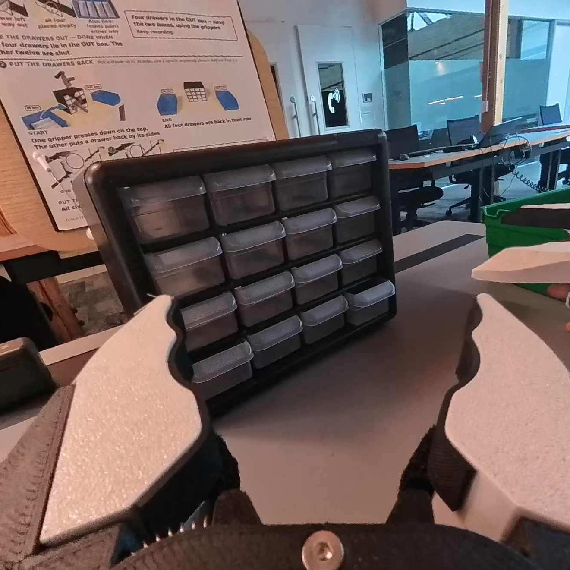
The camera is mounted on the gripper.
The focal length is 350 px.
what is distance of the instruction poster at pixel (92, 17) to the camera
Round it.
about 17 in
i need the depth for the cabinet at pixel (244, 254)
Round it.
about 12 in
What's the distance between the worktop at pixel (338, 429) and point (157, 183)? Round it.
about 9 in
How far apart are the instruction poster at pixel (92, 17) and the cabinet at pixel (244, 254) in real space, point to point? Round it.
about 13 in
